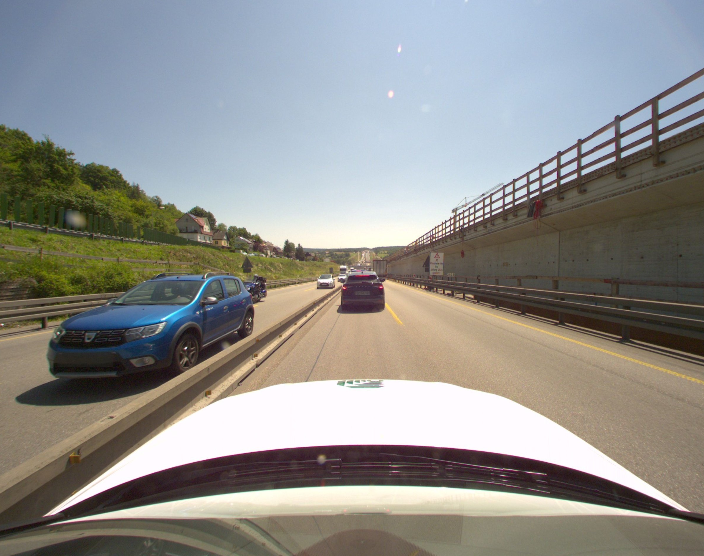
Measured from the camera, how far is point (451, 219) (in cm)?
2588

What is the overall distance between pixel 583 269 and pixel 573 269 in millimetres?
564

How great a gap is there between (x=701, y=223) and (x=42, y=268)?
68.8 feet

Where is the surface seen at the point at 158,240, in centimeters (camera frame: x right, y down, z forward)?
(-2096, -405, 3117)

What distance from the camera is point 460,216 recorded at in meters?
23.5

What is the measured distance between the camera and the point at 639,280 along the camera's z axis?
782 centimetres

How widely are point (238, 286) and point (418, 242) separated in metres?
37.1

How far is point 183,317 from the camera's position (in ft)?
16.1

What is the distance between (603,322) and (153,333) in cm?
1037

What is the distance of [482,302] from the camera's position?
14.0 meters

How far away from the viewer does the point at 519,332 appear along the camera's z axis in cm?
693

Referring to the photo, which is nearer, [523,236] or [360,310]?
[360,310]

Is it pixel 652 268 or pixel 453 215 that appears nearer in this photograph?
pixel 652 268

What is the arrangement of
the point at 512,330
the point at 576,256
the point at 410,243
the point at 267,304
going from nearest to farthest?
the point at 512,330 < the point at 576,256 < the point at 267,304 < the point at 410,243

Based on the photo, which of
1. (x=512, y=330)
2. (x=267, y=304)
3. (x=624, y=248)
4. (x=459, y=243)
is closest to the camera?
(x=512, y=330)

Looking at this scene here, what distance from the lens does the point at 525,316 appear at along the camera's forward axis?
9502 millimetres

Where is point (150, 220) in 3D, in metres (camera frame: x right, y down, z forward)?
(-36.38, -10.34, 51.81)

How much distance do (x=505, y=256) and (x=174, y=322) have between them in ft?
61.9

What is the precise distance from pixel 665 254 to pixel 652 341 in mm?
4258

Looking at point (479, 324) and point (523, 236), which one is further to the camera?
point (523, 236)

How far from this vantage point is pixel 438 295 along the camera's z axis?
18386mm

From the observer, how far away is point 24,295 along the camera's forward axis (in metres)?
9.88

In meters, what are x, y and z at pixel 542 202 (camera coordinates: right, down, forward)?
(8.57, -3.37, 12.67)
